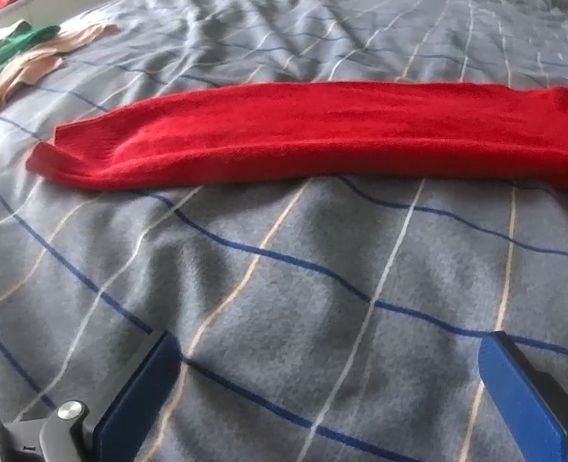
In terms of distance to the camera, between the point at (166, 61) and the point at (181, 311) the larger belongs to the point at (166, 61).
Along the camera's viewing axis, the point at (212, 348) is 11.6 centimetres out.
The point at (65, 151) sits 19.0 centimetres from the camera.
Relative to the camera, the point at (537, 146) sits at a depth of 17.8 centimetres.
